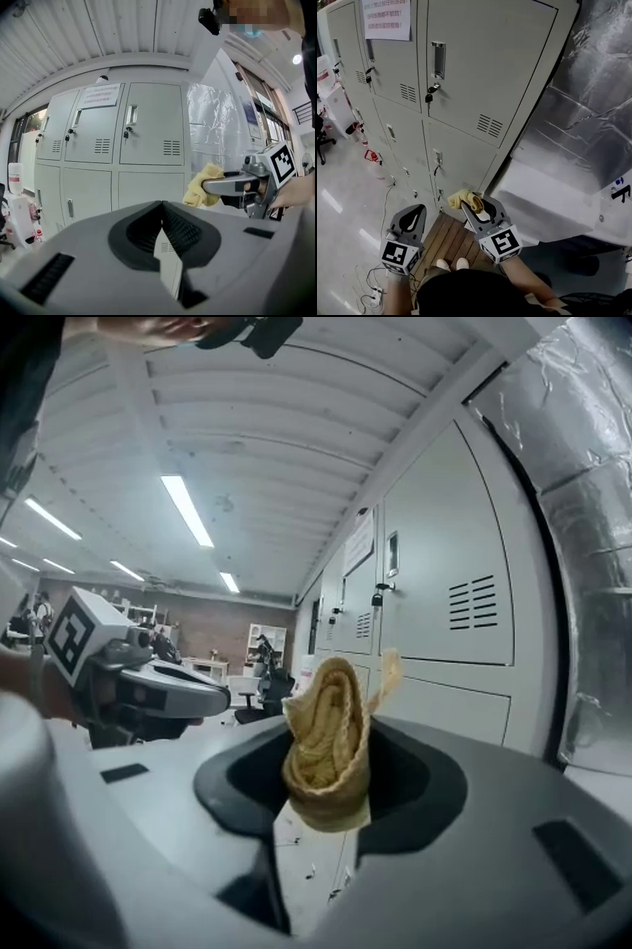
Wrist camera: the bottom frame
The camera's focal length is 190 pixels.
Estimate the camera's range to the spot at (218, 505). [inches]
53.4 inches
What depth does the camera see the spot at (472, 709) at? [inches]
6.5 inches
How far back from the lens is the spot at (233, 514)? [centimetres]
199.5 centimetres
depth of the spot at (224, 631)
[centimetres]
513.7 centimetres
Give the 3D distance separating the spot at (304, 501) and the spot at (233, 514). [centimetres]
93.6 centimetres
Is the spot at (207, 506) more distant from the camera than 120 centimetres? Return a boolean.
True
